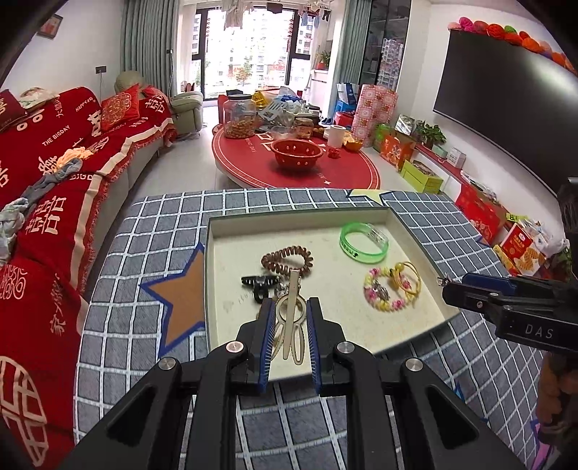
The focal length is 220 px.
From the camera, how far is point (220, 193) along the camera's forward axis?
0.38 m

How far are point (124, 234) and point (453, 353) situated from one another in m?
0.50

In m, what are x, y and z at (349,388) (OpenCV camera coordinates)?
(0.019, 0.047, 0.062)

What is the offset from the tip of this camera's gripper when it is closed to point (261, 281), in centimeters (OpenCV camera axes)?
(-3.2, 0.2, 10.4)

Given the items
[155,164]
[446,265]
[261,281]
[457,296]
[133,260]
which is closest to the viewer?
[457,296]

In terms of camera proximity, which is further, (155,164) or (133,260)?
(155,164)

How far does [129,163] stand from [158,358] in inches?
50.96

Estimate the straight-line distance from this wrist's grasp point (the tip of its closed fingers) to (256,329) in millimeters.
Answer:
42

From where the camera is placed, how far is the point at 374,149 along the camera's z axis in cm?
233.8

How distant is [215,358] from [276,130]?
105.4cm

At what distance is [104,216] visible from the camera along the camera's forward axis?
0.74m

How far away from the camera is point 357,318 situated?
232 millimetres

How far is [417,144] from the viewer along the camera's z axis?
1.88m

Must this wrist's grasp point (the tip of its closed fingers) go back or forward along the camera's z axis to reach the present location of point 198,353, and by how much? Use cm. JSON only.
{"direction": "forward", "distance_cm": 5.9}

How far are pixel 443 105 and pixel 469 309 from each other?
2401mm

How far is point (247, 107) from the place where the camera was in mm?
978

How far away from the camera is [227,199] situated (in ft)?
1.23

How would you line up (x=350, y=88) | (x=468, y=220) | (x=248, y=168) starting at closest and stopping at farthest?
(x=468, y=220) → (x=248, y=168) → (x=350, y=88)

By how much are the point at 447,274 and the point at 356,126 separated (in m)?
2.40

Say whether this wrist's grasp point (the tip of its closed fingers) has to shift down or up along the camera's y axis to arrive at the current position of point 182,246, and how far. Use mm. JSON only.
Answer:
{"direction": "up", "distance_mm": 36}

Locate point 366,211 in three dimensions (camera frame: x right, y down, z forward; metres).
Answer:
(0.118, -0.058, 0.339)

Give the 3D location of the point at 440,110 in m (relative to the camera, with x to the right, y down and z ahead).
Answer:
(1.479, -1.365, 1.539)

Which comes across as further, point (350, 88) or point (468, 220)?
point (350, 88)

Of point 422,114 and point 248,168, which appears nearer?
point 248,168

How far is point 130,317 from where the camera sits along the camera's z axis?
20.1cm

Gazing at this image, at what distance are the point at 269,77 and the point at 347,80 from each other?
1790 mm

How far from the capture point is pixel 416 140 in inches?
76.98
